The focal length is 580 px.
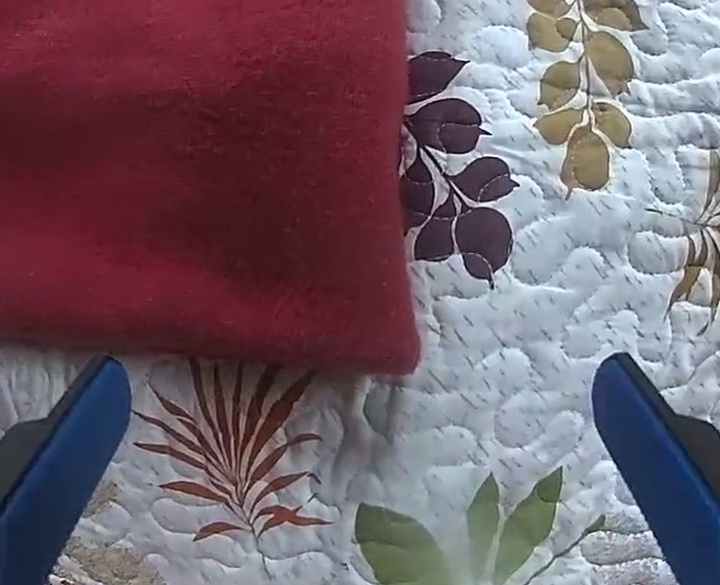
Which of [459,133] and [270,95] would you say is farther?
[459,133]

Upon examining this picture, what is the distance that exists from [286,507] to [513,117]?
0.178 meters

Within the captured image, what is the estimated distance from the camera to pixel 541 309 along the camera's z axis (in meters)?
0.207

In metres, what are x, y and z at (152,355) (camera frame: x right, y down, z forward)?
(-0.088, 0.029, 0.236)

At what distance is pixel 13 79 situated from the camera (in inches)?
7.23

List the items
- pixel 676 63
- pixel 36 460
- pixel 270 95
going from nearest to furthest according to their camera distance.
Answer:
pixel 36 460, pixel 270 95, pixel 676 63

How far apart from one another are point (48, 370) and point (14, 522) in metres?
0.195

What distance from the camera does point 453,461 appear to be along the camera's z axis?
0.683ft

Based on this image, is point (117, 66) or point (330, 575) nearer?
point (117, 66)

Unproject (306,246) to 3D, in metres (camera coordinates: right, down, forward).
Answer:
(-0.016, -0.014, 0.176)

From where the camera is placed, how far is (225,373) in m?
0.232

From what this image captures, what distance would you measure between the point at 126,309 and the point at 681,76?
0.235 metres

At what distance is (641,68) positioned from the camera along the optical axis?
20.3 cm

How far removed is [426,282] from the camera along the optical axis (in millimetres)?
206

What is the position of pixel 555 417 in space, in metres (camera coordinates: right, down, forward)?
(0.075, 0.050, 0.212)

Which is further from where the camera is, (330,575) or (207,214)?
(330,575)

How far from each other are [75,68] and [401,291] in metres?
0.143

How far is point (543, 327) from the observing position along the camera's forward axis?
0.682 ft

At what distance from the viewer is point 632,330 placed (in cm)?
20.9

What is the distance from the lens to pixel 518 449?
0.700ft

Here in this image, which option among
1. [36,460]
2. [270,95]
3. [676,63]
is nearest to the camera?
[36,460]

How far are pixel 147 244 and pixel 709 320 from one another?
21.5 centimetres

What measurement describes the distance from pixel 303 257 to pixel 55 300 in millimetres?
101
